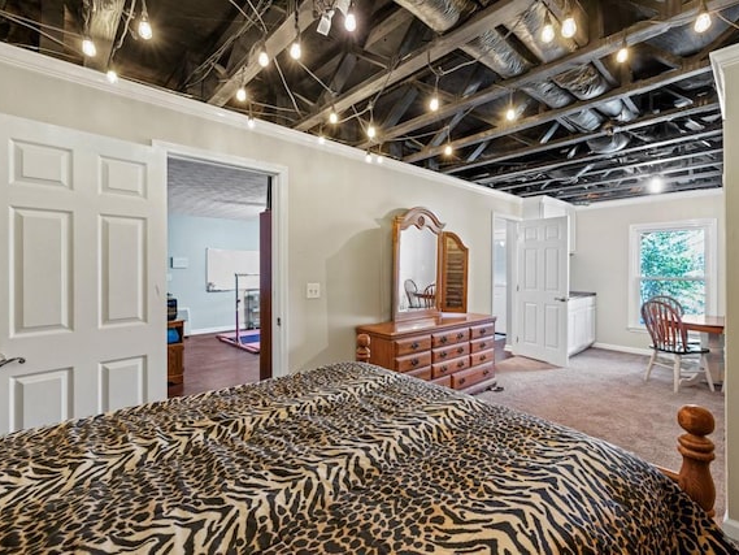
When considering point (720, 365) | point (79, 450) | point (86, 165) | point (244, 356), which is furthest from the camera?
point (244, 356)

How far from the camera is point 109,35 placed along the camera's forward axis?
1.80 m

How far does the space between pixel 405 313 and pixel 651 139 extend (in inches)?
103

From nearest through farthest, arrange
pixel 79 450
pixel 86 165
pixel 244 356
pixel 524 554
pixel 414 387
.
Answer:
pixel 524 554, pixel 79 450, pixel 414 387, pixel 86 165, pixel 244 356

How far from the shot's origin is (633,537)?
82cm

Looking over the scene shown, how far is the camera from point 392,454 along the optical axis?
1054 millimetres

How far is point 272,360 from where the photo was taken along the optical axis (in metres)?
3.00

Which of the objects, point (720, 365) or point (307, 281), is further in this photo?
point (720, 365)

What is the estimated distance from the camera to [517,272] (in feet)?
17.3

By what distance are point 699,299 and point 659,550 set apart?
5698 millimetres

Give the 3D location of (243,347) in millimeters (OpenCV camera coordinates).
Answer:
(-2025, 1133, 5973)

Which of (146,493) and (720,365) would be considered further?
(720,365)

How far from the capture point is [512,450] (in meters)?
1.06

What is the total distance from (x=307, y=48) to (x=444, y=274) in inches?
101

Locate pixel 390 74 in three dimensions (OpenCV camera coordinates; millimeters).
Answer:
(120, -1143, 2060)

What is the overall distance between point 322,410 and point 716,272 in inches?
234

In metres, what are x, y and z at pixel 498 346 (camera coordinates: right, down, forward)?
(2.09, 1.12, 5.87)

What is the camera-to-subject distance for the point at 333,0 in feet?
4.61

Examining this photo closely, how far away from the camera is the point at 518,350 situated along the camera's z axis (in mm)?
5231

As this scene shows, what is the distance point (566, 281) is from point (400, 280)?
7.78ft

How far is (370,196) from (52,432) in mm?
2780

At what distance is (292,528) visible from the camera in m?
0.78

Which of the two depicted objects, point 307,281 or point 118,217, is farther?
point 307,281
